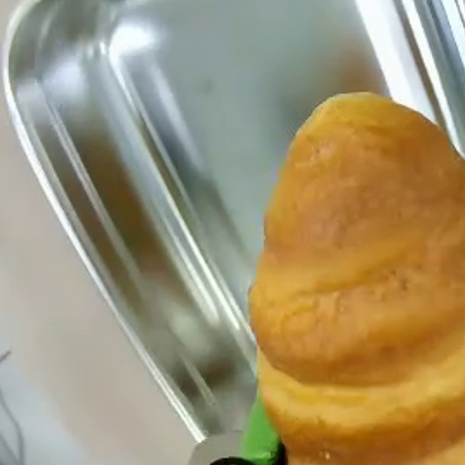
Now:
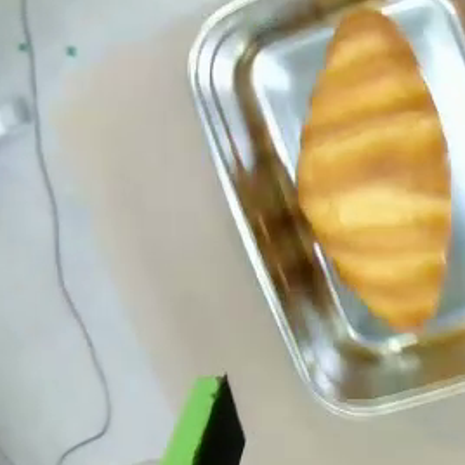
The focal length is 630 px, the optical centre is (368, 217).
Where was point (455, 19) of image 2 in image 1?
out of view
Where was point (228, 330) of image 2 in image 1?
[116, 347]
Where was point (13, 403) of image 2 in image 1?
out of view
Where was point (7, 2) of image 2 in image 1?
out of view
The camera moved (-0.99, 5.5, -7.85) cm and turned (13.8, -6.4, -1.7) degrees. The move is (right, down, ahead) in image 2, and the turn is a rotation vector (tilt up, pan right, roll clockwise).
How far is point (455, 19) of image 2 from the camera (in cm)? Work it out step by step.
In image 1: out of view, so can't triangulate
Estimated depth ≈ 28.0 cm
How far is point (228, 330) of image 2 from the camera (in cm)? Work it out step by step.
In image 1: (116, 347)
Lens distortion: too large to triangulate
Estimated depth ≈ 32.6 cm
